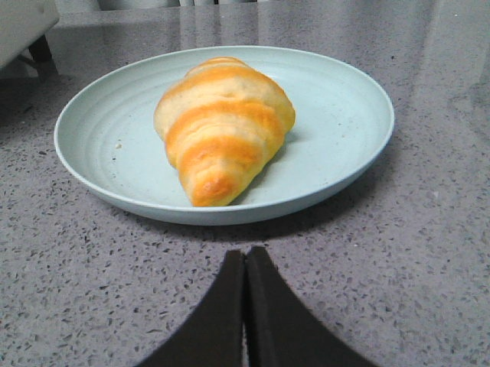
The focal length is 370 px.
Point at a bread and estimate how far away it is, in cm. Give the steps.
Location: (223, 126)
Endpoints: (175, 168), (272, 79)
Size in the image = √((272 − 175)² + (168 − 79)²) = 132 px
Real size ≈ 7.4 cm
Distance from the camera = focal length × real size / size in the image = 370 × 7.4 / 132 = 20.7 cm
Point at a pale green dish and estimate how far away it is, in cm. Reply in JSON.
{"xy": [338, 115], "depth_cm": 26.1}
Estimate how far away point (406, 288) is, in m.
0.158
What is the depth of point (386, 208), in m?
0.196
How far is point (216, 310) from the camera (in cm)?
8.0
